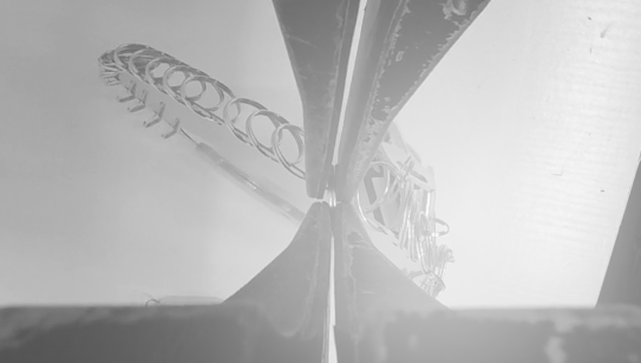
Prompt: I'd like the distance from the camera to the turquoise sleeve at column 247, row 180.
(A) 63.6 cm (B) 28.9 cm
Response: B

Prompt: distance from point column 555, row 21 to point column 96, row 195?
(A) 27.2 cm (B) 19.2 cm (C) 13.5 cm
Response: A

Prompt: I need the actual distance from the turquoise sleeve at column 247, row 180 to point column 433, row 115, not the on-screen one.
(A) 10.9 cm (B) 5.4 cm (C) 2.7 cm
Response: A

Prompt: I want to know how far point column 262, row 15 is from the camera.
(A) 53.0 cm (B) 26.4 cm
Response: B

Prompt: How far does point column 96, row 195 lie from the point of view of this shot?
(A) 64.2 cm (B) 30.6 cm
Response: B

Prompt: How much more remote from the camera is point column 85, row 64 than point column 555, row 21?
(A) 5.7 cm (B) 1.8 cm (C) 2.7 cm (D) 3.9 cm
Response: D

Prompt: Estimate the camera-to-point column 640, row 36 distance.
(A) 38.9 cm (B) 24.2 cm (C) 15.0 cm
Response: B

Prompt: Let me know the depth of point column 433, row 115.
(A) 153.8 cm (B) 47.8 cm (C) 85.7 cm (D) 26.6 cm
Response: D

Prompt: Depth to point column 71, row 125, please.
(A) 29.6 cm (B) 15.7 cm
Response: A

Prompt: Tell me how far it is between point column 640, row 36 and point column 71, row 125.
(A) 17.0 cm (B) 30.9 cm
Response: B

